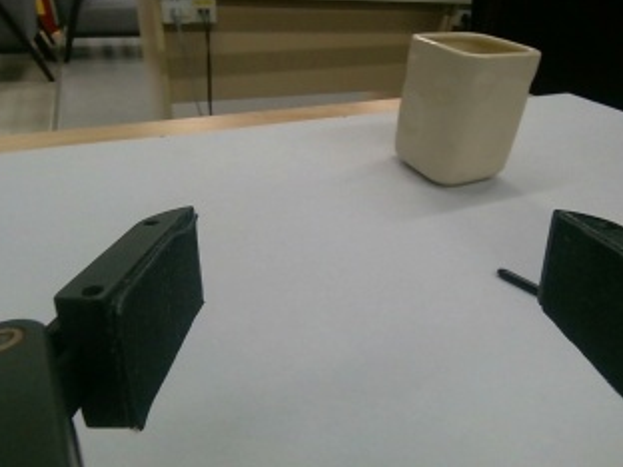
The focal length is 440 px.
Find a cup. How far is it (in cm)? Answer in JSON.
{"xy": [470, 68], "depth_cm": 30.6}
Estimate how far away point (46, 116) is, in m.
2.24
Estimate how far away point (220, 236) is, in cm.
28.2
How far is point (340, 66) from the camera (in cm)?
174.0
